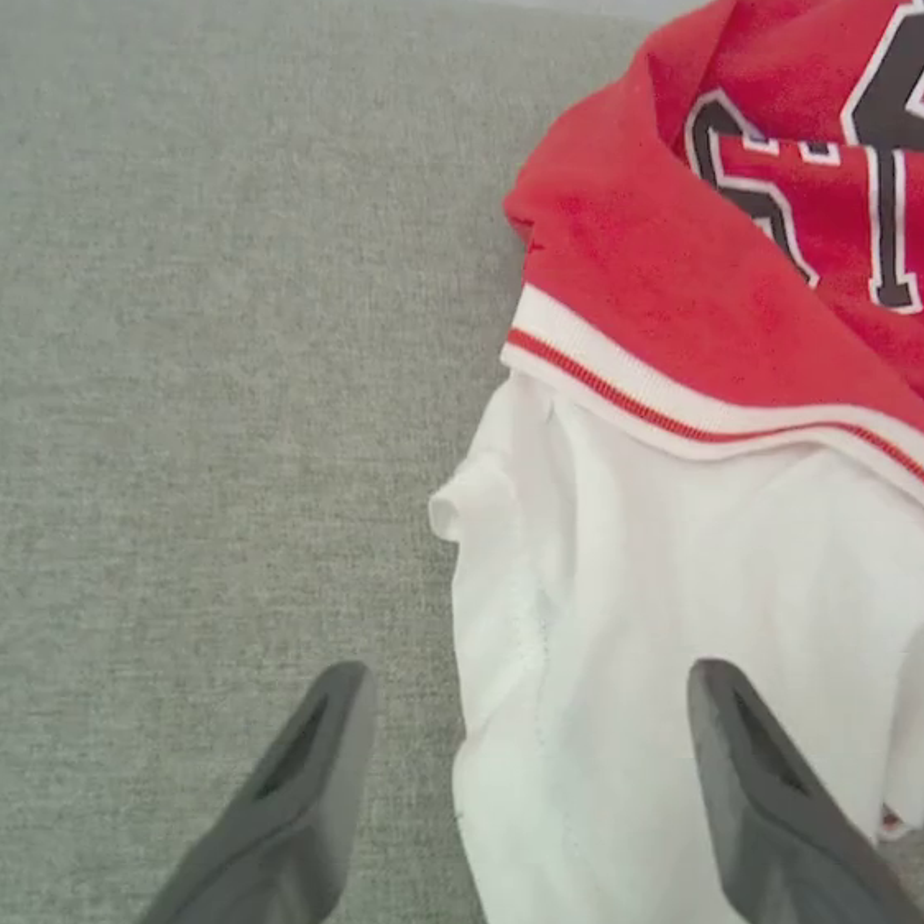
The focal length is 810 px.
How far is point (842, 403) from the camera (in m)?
0.15
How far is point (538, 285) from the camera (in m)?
0.18
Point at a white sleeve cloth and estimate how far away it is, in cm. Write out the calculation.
Location: (651, 559)
Endpoints: (453, 788), (899, 491)
Apparent size = √((899 − 453)² + (788 − 491)²) = 536 px
Actual size ≈ 8.8 cm
Depth = focal length × actual size ÷ apparent size = 810 × 8.8 ÷ 536 = 13.3 cm
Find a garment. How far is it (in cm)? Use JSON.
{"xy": [906, 255], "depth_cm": 20.4}
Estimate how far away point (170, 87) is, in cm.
22.5
